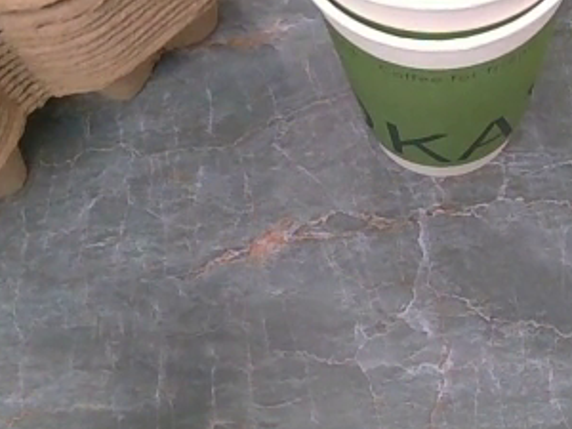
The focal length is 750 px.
From where the camera sits, does the spot at <386, 31> lie nearer than the spot at <166, 239>? Write 1 for yes and 0 for no. -> 1
Need depth of the spot at <229, 386> from the camera. Roughly is fine. -> It's roughly 28 centimetres from the lens.
What distance separates the spot at <500, 44> from the camera? Roughly is fine. -> 20 centimetres, roughly.
